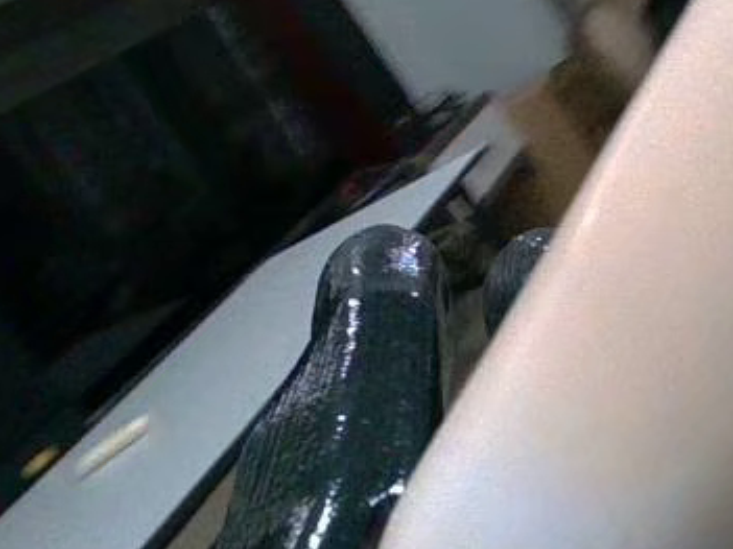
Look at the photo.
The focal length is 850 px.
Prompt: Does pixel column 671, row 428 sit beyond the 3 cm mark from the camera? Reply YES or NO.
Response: YES.

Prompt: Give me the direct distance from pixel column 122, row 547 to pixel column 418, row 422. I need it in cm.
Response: approx 89 cm

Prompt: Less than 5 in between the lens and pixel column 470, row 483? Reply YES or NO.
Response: YES.

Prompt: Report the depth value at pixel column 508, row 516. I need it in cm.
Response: Estimated at 6 cm.

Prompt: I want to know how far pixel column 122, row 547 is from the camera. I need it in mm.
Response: 891 mm, roughly.

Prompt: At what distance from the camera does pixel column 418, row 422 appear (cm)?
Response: Roughly 8 cm from the viewpoint.

